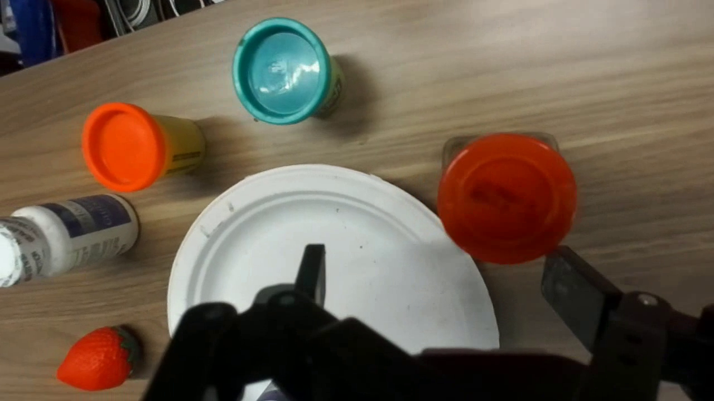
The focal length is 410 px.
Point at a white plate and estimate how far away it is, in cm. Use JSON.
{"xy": [405, 282], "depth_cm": 25.4}
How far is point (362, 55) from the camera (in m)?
0.241
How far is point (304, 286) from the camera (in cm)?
12.5
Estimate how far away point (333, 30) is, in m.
0.243
